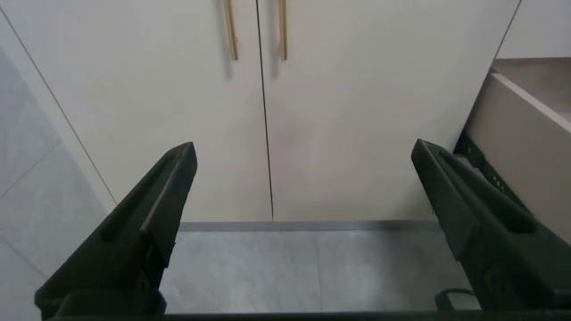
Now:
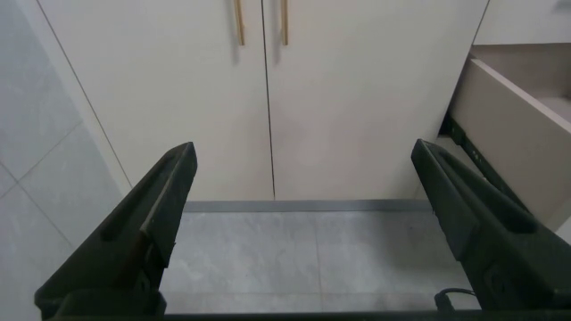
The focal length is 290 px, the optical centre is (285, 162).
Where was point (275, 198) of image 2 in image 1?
[273, 219]
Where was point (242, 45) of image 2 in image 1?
[235, 59]
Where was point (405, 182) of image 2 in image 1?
[415, 202]
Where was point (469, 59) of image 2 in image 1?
[490, 73]
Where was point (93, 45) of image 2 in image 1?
[68, 58]
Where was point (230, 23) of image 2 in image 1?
[222, 35]
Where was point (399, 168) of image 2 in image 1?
[408, 187]
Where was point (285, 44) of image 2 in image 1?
[283, 59]
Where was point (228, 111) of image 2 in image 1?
[221, 129]
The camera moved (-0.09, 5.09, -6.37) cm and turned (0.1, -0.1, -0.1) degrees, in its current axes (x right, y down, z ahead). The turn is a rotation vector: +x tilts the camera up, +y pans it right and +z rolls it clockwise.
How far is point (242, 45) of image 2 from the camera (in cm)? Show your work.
Same point in image 1: (235, 59)
Lens distortion: small
Corrected for the turn = (235, 59) rotated by (-0.1, 0.1, 0.1) degrees = (236, 60)
Parallax in y = 60 - 45 = 15 px
Pixels from centre = 60 - 162 = -102 px
Depth = (focal length * move down - pixels from centre * move ahead) / parallax = (290 * 5.09 - (-102) * (-6.37)) / 15 = (1476.1 - 649.74) / 15 = 826.36 / 15 = 55.1 cm
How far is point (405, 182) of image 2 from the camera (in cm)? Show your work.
Same point in image 1: (415, 202)
Lens distortion: small
Corrected for the turn = (415, 202) rotated by (-0.1, 0.1, 0.1) degrees = (416, 203)
Parallax in y = 203 - 182 = 21 px
Pixels from centre = 203 - 162 = 41 px
Depth = (focal length * move down - pixels from centre * move ahead) / parallax = (290 * 5.09 - 41 * (-6.37)) / 21 = (1476.1 - (-261.17)) / 21 = 1737.27 / 21 = 82.7 cm
